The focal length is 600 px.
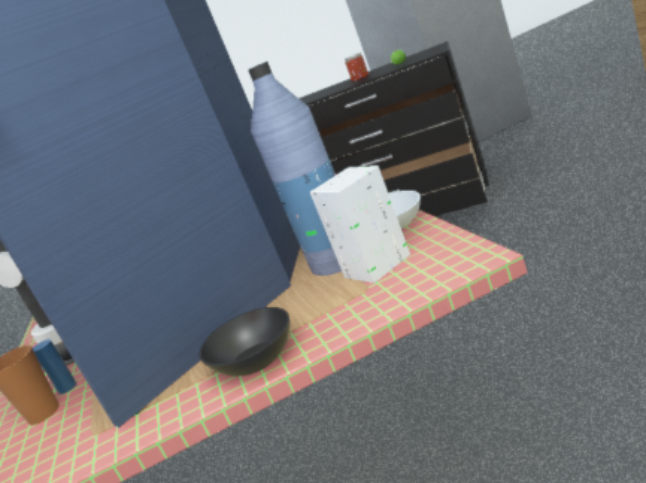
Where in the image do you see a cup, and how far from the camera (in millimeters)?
(24, 383), 774 millimeters

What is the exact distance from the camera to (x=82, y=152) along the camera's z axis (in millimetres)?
672

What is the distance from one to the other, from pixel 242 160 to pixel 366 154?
1.825 meters

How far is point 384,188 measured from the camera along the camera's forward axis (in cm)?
80.6

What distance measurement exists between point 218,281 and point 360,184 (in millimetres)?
229

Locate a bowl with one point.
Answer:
(246,342)

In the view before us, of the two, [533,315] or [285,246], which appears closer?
[285,246]

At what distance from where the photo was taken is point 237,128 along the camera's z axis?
897mm

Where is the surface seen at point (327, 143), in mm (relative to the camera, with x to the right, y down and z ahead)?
(17, -428, 2628)

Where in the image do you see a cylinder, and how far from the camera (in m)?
(54, 367), 0.840 m

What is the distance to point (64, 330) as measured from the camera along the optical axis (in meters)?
0.657

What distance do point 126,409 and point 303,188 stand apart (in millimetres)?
368

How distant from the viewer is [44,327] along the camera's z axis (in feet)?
3.447

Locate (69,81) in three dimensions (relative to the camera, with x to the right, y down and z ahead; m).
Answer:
(-0.287, -0.182, 0.661)

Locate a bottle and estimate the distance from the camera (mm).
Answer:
(293, 163), 819 mm

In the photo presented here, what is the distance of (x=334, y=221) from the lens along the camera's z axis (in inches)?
31.44

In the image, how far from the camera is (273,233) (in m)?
0.909

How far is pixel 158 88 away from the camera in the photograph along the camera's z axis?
740mm

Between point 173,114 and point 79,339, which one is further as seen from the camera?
point 173,114

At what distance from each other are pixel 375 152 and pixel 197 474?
60.98 inches
